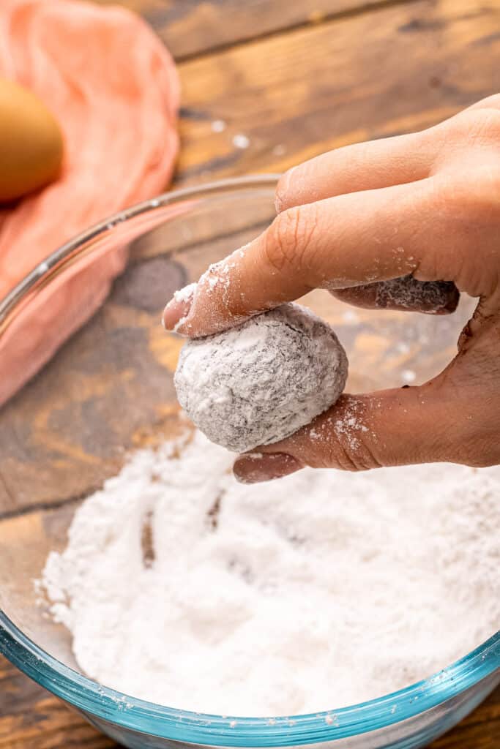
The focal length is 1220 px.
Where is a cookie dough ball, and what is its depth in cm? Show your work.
Pixel: (261, 377)
Endpoints: (184, 407), (341, 346)
Apparent span = sqrt((341 - 184)^2 + (407 - 346)^2) = 168 px
Physical span ≈ 3.5 cm
Depth = focal length * physical span / apparent span = 1220 * 3.5 / 168 = 25.4 cm
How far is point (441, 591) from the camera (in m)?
0.293
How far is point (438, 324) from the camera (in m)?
0.327
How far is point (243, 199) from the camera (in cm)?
33.0
